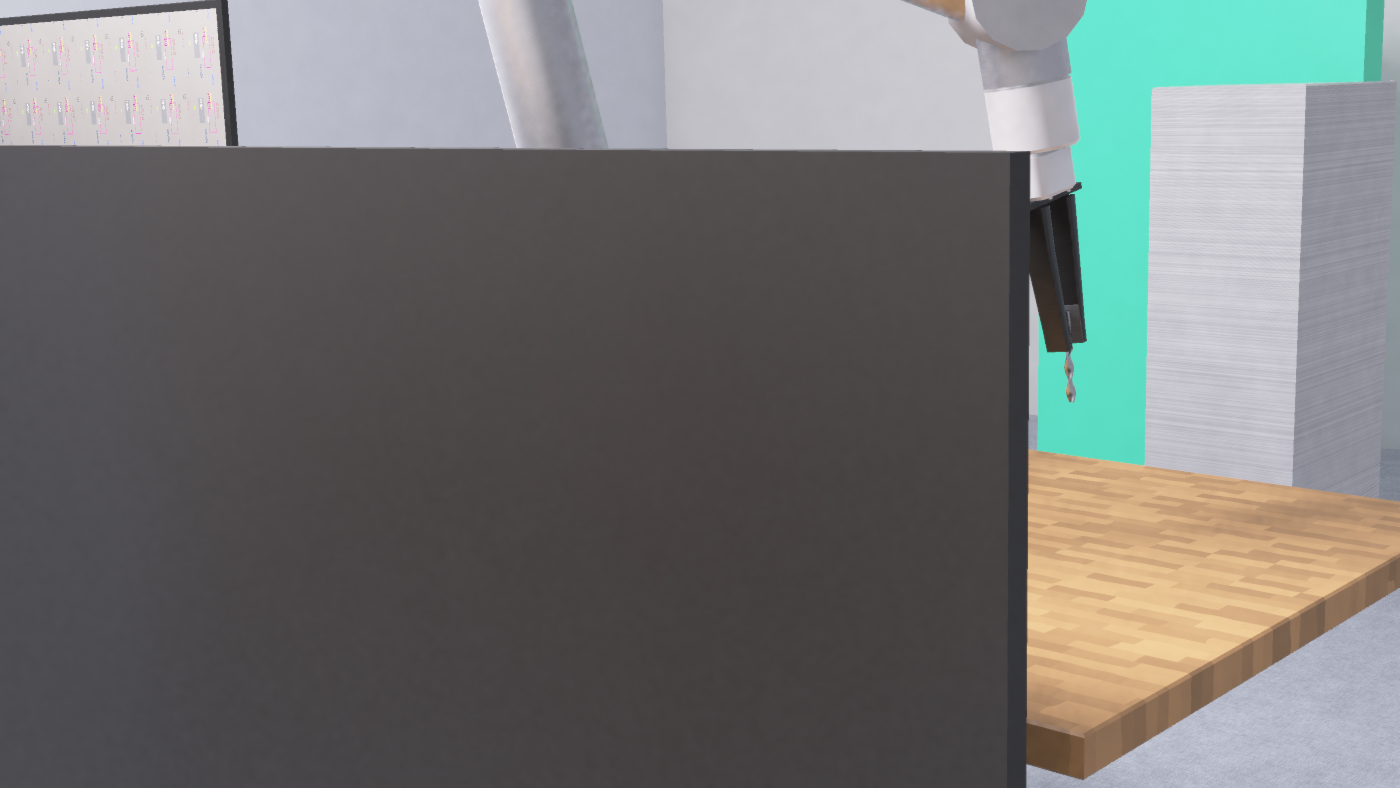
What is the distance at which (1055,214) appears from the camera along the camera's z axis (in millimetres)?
1415

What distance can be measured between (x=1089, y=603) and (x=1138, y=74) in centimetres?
261.9

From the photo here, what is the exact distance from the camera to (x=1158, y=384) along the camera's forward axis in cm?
345.2

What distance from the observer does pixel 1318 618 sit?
1.279m

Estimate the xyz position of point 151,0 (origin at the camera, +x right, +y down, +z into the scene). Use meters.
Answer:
(-1.313, -0.942, 4.096)

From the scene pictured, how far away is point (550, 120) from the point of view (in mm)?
1329

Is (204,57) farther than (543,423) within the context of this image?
Yes

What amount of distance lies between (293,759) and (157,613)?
22.4 cm

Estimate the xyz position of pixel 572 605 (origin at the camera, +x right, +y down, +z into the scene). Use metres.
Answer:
(-0.088, 0.145, 1.176)

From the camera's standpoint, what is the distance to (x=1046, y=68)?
4.405ft

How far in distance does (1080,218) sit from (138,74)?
97.13 inches

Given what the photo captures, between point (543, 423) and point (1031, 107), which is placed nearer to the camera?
point (543, 423)

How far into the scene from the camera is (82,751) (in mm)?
1719

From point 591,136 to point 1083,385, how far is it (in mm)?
2721

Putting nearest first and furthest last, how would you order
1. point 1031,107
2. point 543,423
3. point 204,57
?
point 543,423 → point 1031,107 → point 204,57

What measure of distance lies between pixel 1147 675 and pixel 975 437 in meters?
0.296

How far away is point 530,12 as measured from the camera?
51.69 inches

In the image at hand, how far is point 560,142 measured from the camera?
1332 millimetres

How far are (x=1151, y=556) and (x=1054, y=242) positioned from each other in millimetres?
271

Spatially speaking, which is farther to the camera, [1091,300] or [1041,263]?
[1091,300]

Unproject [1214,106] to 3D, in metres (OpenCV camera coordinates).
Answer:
(0.987, -0.552, 3.284)

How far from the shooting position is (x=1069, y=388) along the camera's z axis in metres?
1.424

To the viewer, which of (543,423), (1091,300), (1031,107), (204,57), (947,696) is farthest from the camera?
(1091,300)
